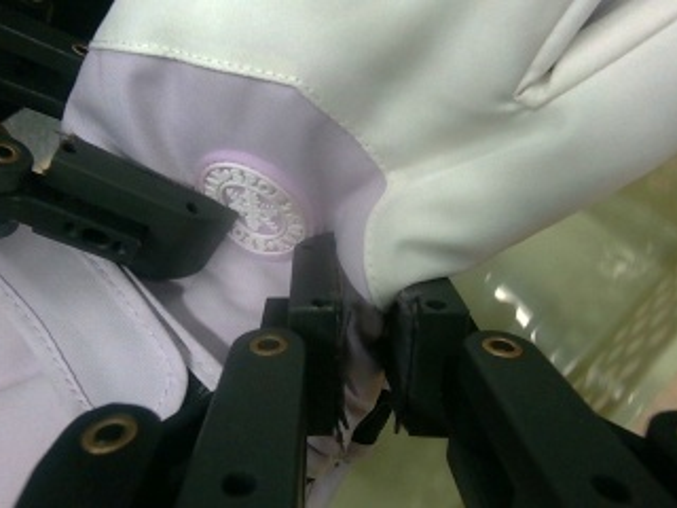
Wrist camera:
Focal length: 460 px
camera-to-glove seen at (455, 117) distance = 74 millimetres
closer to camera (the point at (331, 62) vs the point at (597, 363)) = the point at (331, 62)
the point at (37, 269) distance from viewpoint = 122 millimetres
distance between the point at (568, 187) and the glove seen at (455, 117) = 22 millimetres
